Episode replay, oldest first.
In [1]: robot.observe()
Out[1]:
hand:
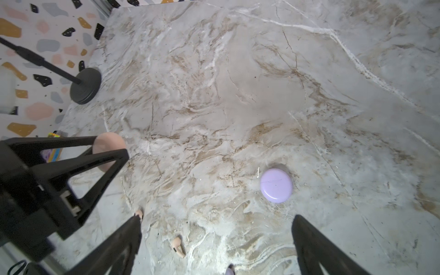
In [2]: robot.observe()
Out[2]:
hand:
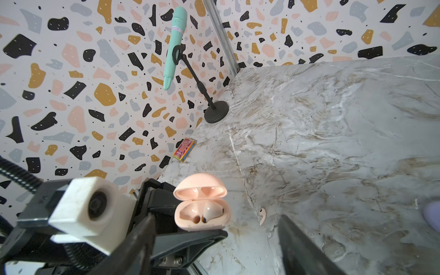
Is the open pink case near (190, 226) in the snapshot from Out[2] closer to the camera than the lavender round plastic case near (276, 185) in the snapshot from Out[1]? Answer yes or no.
Yes
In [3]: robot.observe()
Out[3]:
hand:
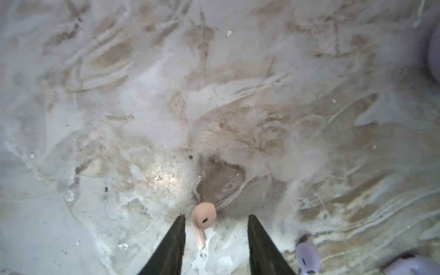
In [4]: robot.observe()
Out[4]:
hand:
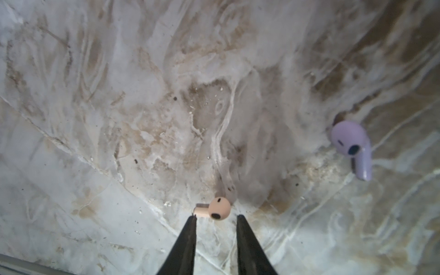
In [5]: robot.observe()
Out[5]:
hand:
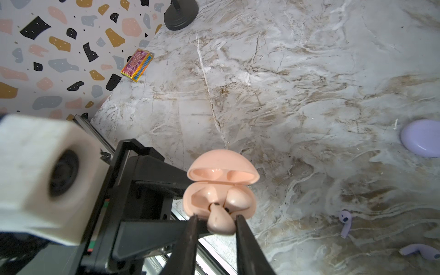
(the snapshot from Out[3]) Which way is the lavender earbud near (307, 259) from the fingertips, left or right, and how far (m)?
0.060m to the right
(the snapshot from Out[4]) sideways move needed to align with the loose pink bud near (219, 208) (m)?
0.003m to the right
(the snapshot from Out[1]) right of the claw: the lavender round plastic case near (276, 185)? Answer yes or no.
Yes
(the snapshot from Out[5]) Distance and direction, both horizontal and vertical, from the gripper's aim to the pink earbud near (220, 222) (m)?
0.003m to the right; 0.008m up
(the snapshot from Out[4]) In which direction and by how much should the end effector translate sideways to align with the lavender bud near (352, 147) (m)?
0.062m to the right
